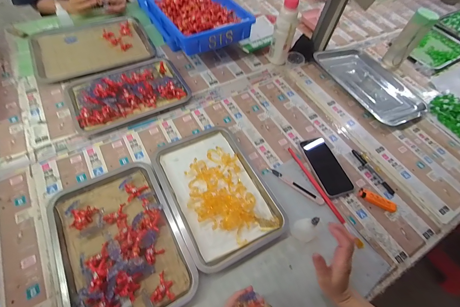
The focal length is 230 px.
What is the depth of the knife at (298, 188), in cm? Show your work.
Edges: (267, 168), (324, 204)
Physical span across the line of sight ≈ 15.8 cm
Span in the image = √((324 - 267)² + (204 - 168)²) = 67 px
Depth = focal length · physical span / span in the image = 230 · 15.8 / 67 = 54.2 cm
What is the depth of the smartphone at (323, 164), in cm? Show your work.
Edges: (308, 140), (343, 195)
Physical span across the line of sight ≈ 16.3 cm
Span in the image = √((343 - 308)² + (195 - 140)²) = 65 px
Depth = focal length · physical span / span in the image = 230 · 16.3 / 65 = 57.7 cm
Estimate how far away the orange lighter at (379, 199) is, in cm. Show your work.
Edges: (358, 191), (397, 210)
Physical span across the line of sight ≈ 9.8 cm
Span in the image = √((397 - 358)² + (210 - 191)²) = 43 px
Depth = focal length · physical span / span in the image = 230 · 9.8 / 43 = 52.4 cm
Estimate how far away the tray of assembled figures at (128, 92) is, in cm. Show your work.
Edges: (71, 115), (181, 76)
Physical span across the line of sight ≈ 32.4 cm
Span in the image = √((181 - 71)² + (115 - 76)²) = 117 px
Depth = focal length · physical span / span in the image = 230 · 32.4 / 117 = 63.7 cm
